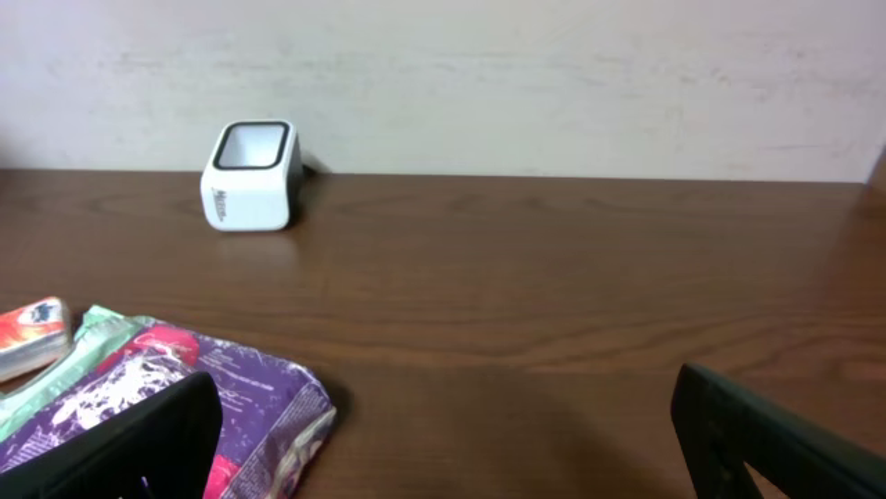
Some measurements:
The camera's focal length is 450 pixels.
### How close are the fingertips to the purple packet, distance-wise?
15.5 cm

